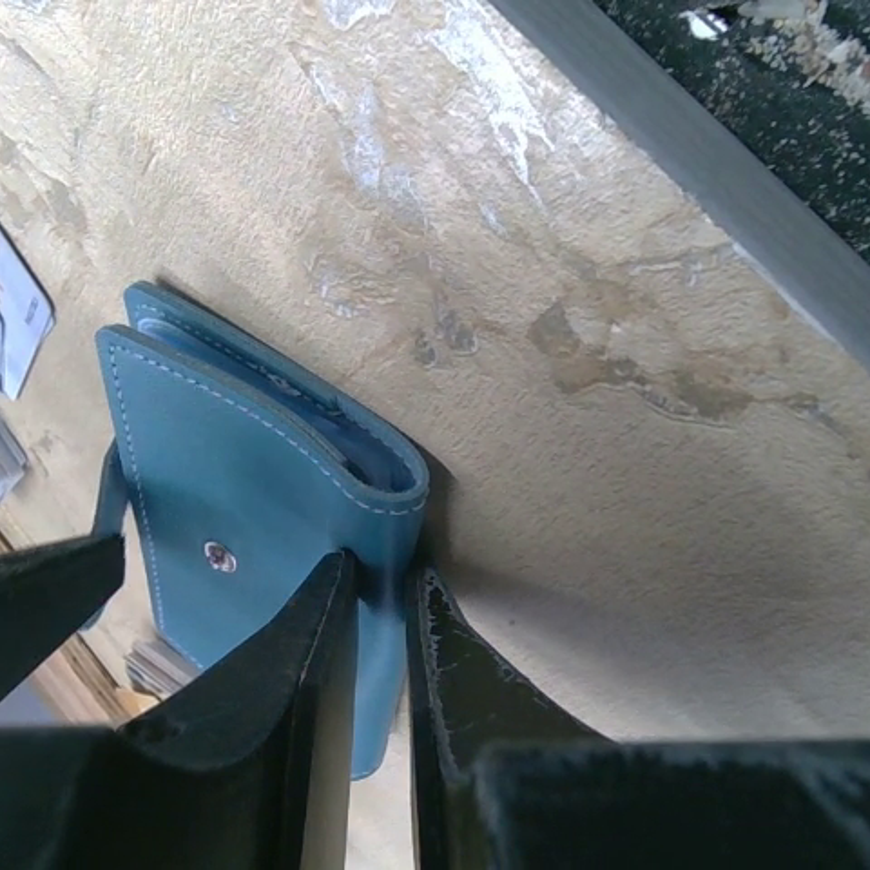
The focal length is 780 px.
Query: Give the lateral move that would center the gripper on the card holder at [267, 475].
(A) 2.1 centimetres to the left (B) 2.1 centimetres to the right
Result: A
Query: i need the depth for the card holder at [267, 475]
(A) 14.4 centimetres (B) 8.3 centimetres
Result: A
